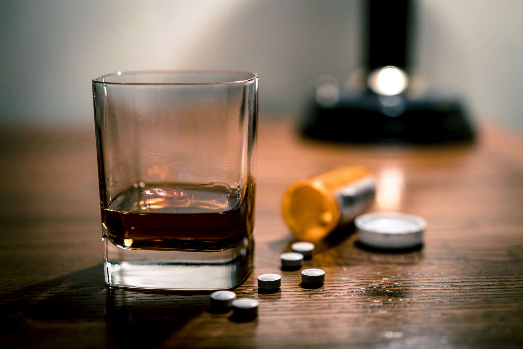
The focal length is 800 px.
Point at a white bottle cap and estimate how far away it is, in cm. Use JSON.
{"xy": [390, 230], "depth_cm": 43.7}
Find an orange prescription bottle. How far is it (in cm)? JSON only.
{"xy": [327, 201], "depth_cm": 43.3}
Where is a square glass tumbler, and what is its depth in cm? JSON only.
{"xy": [177, 177], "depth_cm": 37.0}
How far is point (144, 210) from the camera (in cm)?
36.4
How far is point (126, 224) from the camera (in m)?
0.364
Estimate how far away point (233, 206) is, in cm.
36.7
